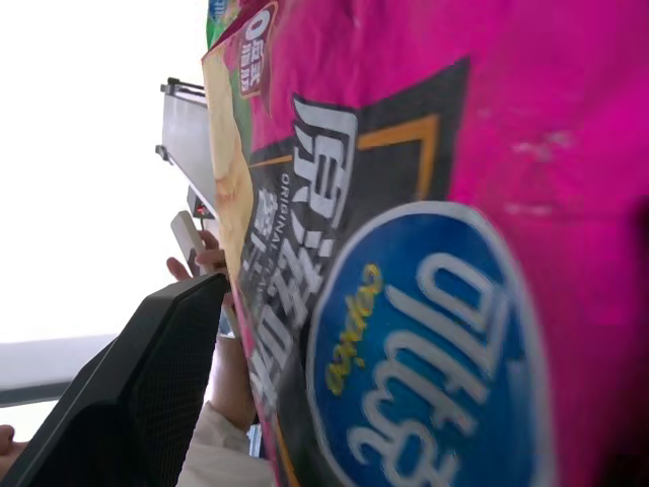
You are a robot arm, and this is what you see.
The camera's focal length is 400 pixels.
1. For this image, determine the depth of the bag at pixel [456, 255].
Roughly 0.060 m from the viewpoint.
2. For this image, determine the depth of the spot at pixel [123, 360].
Roughly 0.064 m from the viewpoint.
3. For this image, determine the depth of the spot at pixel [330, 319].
Roughly 0.081 m from the viewpoint.
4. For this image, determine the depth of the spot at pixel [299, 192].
Roughly 0.096 m from the viewpoint.
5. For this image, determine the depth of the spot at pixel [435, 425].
Roughly 0.064 m from the viewpoint.
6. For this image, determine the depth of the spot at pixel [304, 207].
Roughly 0.093 m from the viewpoint.
